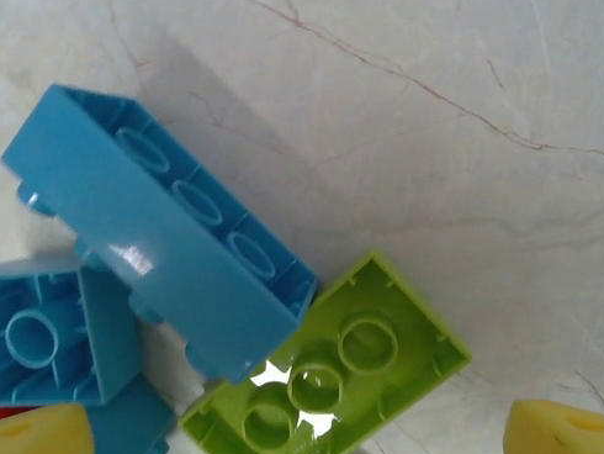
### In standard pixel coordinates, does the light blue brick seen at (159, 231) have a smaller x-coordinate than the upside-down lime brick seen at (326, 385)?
yes

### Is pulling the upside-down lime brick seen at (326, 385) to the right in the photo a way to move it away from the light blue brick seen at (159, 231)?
yes

